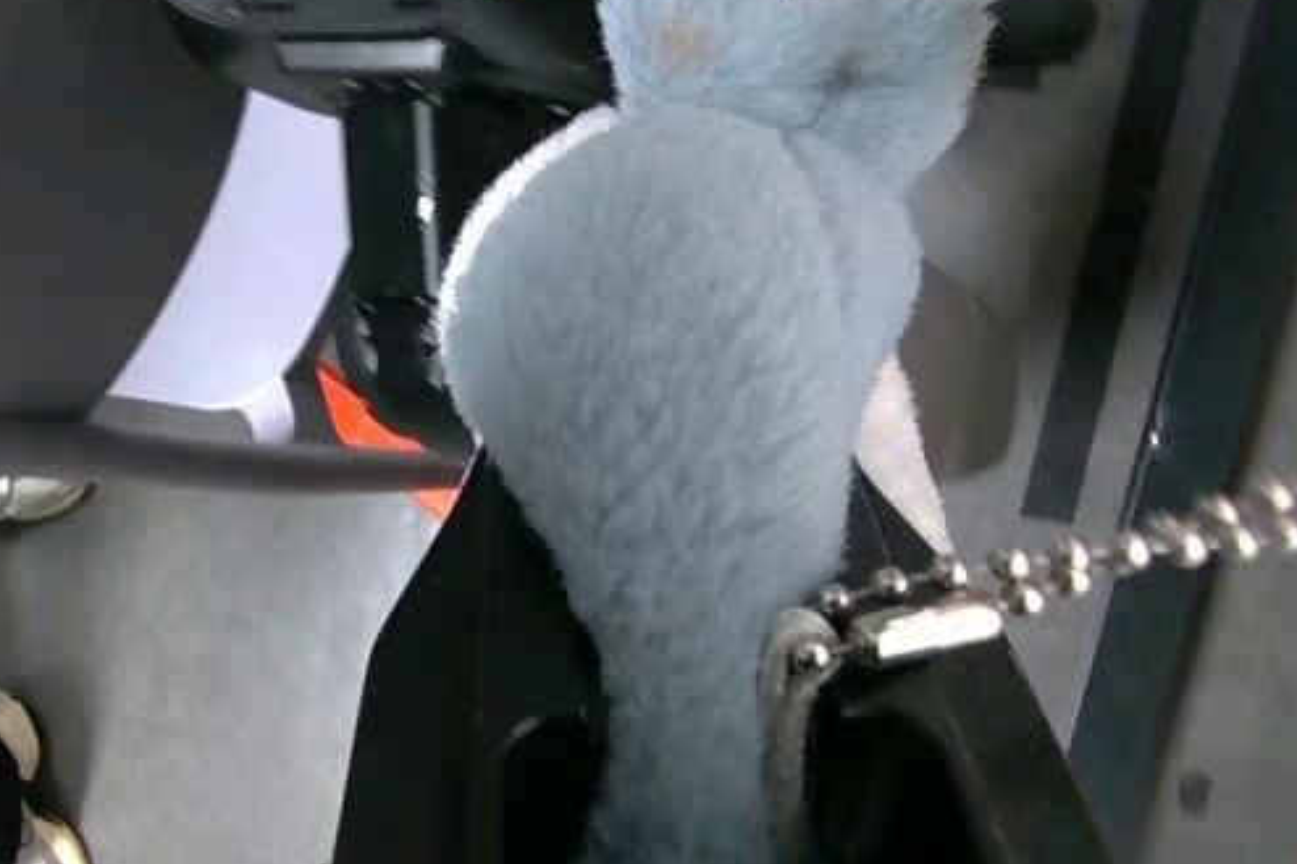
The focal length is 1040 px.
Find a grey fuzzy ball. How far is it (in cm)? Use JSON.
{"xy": [712, 392], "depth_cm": 6.6}
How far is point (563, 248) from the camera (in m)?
0.070
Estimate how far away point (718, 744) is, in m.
0.064
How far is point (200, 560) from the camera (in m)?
1.012
